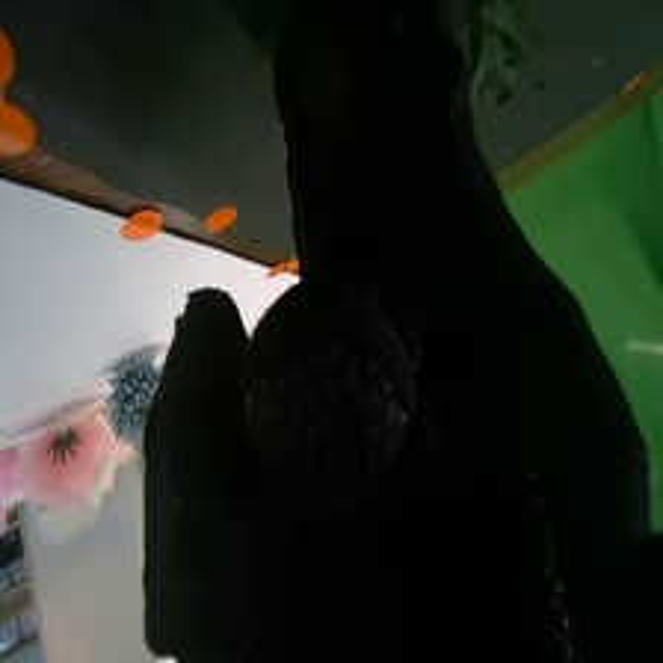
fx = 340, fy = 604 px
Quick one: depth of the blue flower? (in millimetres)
204 mm

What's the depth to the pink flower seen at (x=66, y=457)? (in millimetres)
223 mm

